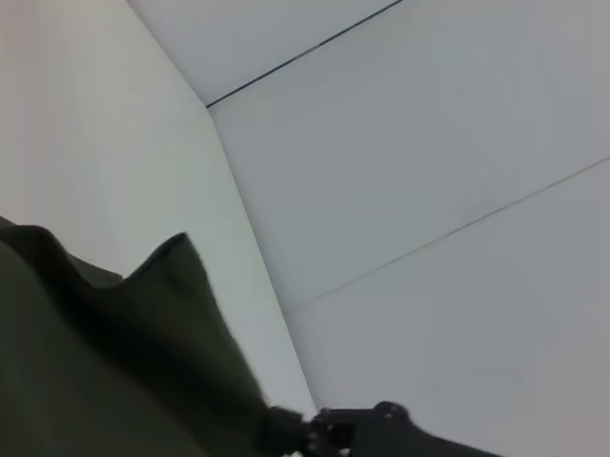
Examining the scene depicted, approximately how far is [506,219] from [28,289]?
28.29 inches

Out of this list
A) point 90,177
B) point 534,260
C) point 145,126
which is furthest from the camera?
point 534,260

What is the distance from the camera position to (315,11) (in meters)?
1.148

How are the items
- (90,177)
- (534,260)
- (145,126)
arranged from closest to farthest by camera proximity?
1. (90,177)
2. (145,126)
3. (534,260)

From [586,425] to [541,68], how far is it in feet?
1.562

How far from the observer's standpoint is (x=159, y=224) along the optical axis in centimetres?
69.4

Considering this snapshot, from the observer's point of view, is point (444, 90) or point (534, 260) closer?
point (534, 260)

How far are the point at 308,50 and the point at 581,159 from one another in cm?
44.8

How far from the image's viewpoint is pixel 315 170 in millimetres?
1114

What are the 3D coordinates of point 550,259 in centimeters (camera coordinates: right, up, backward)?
(29.5, -3.7, -94.3)

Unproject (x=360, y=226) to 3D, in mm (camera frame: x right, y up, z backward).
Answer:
(76, 3, -1050)

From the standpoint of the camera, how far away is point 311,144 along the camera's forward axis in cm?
113.4

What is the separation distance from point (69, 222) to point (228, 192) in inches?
22.13

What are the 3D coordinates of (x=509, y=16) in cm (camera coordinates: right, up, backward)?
(28.6, 29.8, -110.4)

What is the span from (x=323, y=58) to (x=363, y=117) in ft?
0.442

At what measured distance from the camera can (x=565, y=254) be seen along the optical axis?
3.080ft

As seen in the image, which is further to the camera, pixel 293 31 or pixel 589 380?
pixel 293 31

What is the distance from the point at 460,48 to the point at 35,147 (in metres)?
0.751

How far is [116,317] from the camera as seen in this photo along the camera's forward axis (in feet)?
1.372

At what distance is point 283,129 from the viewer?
3.814ft

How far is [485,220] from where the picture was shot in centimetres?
99.3

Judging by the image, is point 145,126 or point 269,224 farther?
point 269,224

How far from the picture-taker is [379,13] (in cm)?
118.4
